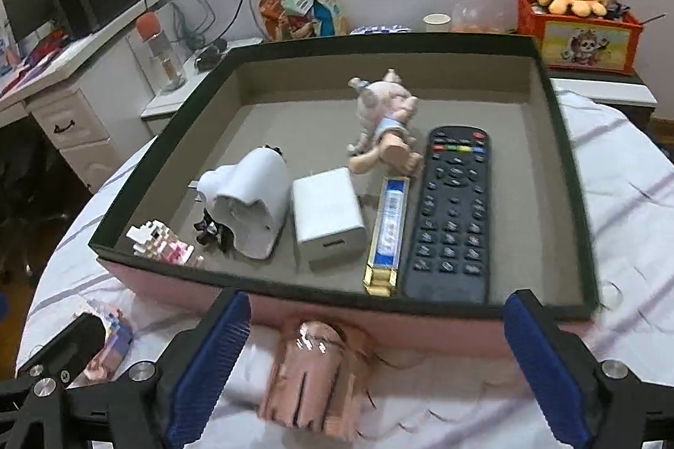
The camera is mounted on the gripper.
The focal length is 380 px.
Q1. Should the camera swing right or left to bring the black remote toward the centre of the view?
A1. right

Q2. Which side of centre would the black remote appear on in a copy of this photo wrongly mirrored left-to-right once, right or left?
A2. left

